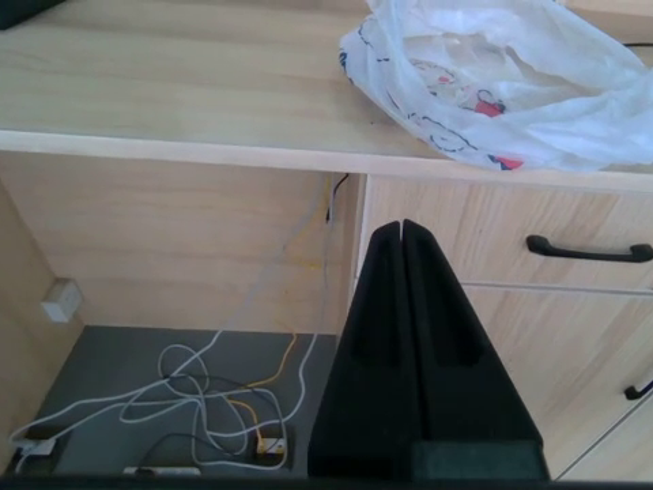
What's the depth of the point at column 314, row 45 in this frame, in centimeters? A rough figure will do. It's roughly 52 centimetres from the lens.
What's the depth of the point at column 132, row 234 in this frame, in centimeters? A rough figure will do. It's roughly 106 centimetres from the lens.
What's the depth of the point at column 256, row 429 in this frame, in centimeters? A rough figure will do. It's roughly 110 centimetres from the lens.
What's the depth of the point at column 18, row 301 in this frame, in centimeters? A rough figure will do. It's roughly 105 centimetres from the lens.
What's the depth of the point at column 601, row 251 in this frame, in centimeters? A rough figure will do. It's roughly 41 centimetres from the lens.
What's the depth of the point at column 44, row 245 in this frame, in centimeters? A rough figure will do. It's roughly 110 centimetres from the lens.
